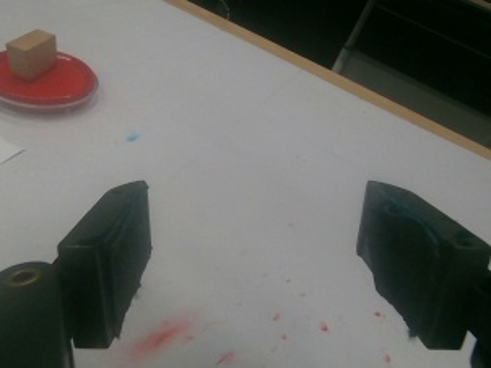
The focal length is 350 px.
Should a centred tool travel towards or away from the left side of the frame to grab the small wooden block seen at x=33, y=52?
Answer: towards
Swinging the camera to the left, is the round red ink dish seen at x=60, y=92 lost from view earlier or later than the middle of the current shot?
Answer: later
